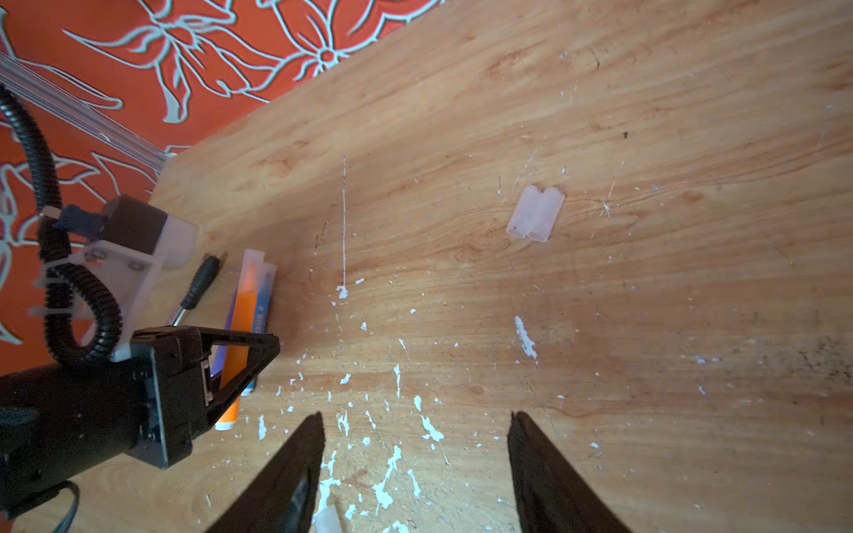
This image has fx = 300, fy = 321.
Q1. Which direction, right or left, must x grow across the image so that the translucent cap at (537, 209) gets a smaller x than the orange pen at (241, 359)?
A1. left

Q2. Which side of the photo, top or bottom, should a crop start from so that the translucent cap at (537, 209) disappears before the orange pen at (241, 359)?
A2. top

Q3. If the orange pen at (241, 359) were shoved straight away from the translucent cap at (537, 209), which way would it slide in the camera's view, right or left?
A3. left

